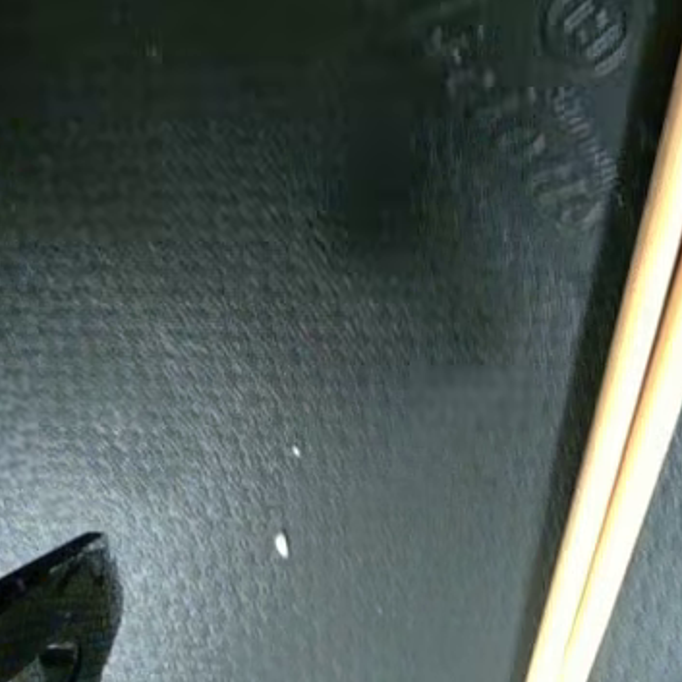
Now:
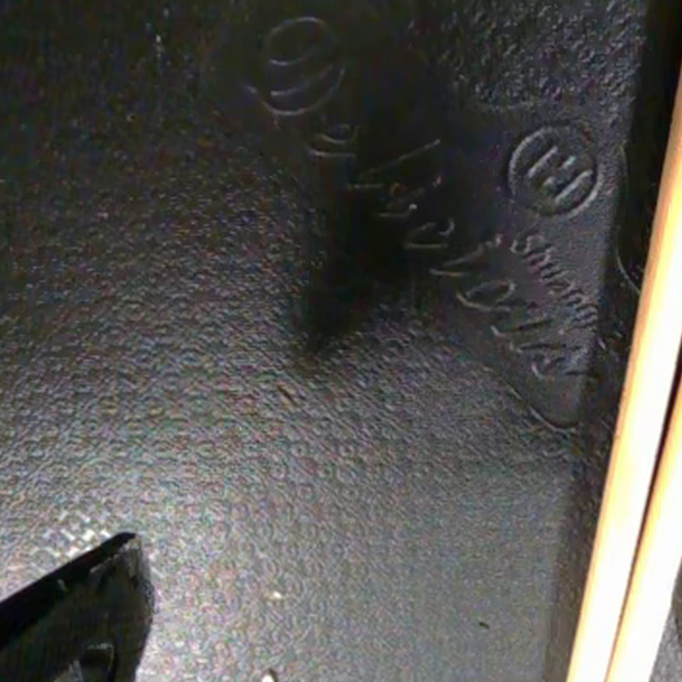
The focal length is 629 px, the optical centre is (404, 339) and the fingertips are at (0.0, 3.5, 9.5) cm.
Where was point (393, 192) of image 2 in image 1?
[436, 38]
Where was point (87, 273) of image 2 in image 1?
[133, 115]
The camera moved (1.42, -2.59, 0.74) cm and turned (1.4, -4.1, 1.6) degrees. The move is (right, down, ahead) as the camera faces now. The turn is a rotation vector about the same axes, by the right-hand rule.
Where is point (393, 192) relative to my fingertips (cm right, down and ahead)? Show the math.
Same point in image 1: (436, 38)
Lens distortion: small
With the camera's turn undone = (436, 38) rotated by (-1.4, 4.1, -1.6) degrees = (473, 54)
Parallax in y = 54 - 192 = -138 px
Pixels from centre = 54 - 339 = -285 px
Depth = (focal length * move down - pixels from centre * move ahead) / parallax = (629 * (-2.59) - (-285) * 0.74) / (-138) = (-1629.11 - (-210.9)) / (-138) = -1418.21 / (-138) = 10.3 cm
Right of the camera = (x - centre x) * depth / focal length = (393 - 404) * 10.3 / 629 = -0.2 cm
Down from the camera = (y - centre y) * depth / focal length = (192 - 339) * 10.3 / 629 = -2.4 cm
Offset = (right, down, depth) - fingertips = (-0.2, -2.4, 10.3) - (0.0, 3.5, 9.5) = (-0.2, -5.9, 0.8) cm
If I closed now, would that point be between the fingertips? no
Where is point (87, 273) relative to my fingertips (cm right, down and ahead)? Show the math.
Same point in image 1: (133, 115)
Lens distortion: small
With the camera's turn undone = (133, 115) rotated by (-1.4, 4.1, -1.6) degrees = (181, 145)
Parallax in y = 145 - 273 = -128 px
Pixels from centre = 145 - 339 = -194 px
Depth = (focal length * move down - pixels from centre * move ahead) / parallax = (629 * (-2.59) - (-194) * 0.74) / (-128) = (-1629.11 - (-143.56)) / (-128) = -1485.55 / (-128) = 11.6 cm
Right of the camera = (x - centre x) * depth / focal length = (87 - 404) * 11.6 / 629 = -5.8 cm
Down from the camera = (y - centre y) * depth / focal length = (273 - 339) * 11.6 / 629 = -1.2 cm
Offset = (right, down, depth) - fingertips = (-5.8, -1.2, 11.6) - (0.0, 3.5, 9.5) = (-5.8, -4.7, 2.1) cm
If I closed now, would that point be between the fingertips? no
